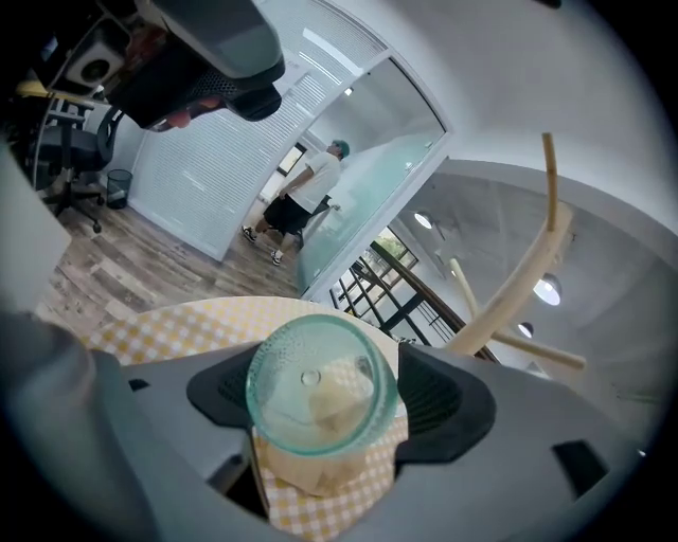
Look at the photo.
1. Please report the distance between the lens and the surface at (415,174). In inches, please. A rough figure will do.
The camera is 50 in from the surface at (415,174).
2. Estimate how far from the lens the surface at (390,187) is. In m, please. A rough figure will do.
The depth is 1.40 m.
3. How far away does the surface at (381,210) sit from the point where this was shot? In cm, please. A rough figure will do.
I'd say 139 cm.
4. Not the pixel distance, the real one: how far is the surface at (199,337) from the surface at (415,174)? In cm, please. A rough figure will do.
Estimated: 172 cm.
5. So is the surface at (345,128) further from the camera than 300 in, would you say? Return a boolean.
false
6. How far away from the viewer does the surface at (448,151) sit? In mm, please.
Maybe 1195 mm.
